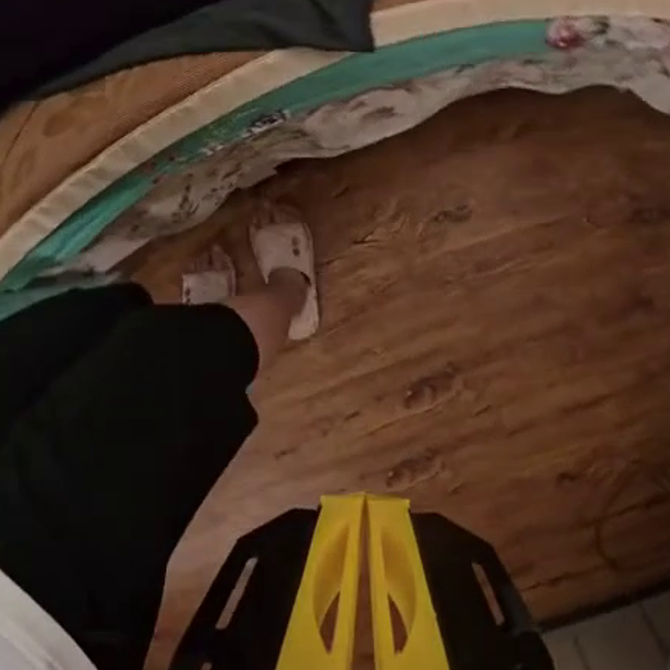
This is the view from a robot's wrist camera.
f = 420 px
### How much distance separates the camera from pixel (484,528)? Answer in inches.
55.9 inches

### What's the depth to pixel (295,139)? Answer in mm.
793 millimetres

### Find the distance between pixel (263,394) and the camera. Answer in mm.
1365 millimetres

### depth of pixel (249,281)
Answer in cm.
127.0 centimetres

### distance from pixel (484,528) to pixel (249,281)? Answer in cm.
119.0 centimetres

